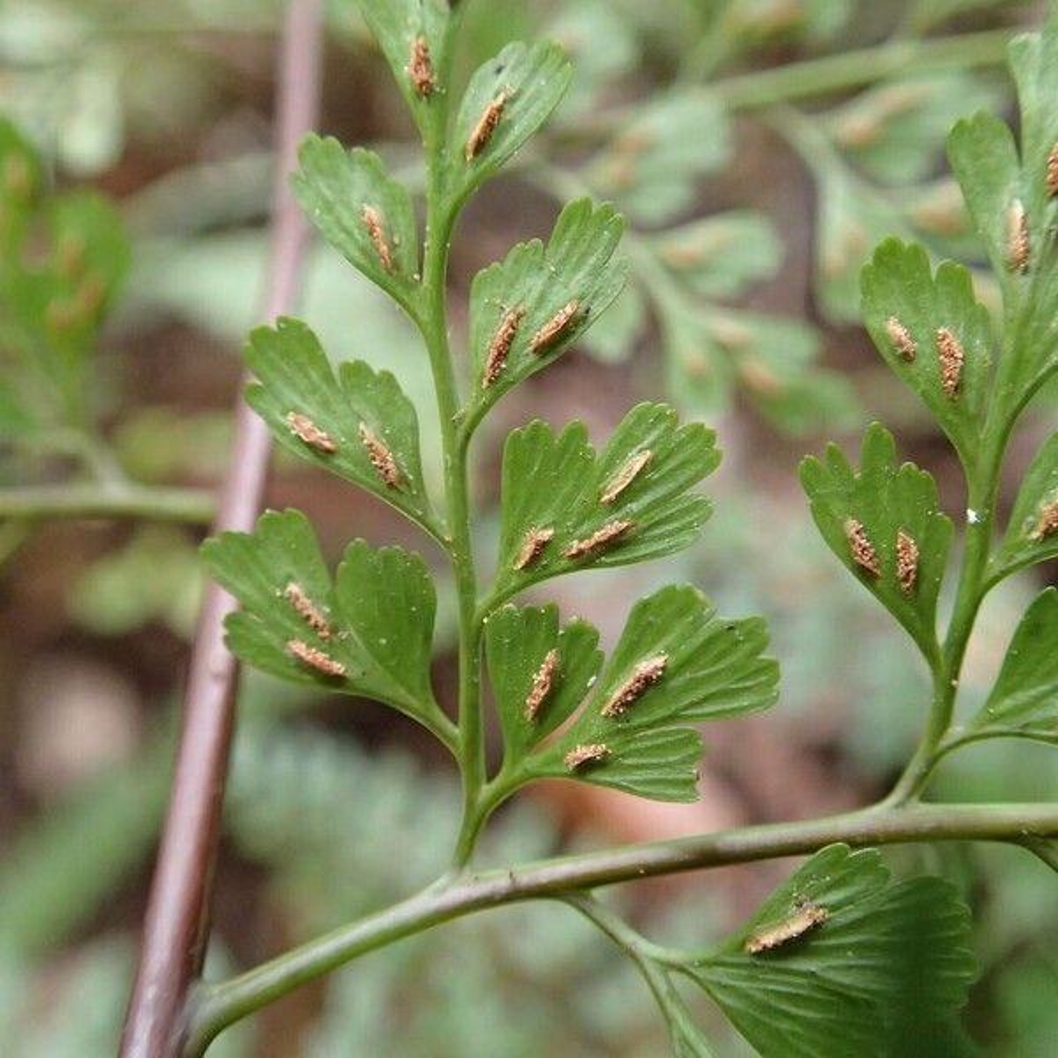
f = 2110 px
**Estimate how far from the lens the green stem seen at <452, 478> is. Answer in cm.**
9.2 cm.

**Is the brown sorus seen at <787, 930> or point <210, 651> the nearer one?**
The brown sorus seen at <787, 930>.

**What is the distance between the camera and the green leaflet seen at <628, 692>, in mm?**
91 mm.

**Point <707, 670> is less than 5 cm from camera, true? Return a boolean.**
False

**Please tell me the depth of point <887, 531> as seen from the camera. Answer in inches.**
3.5 in.

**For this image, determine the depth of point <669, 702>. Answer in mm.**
91 mm.

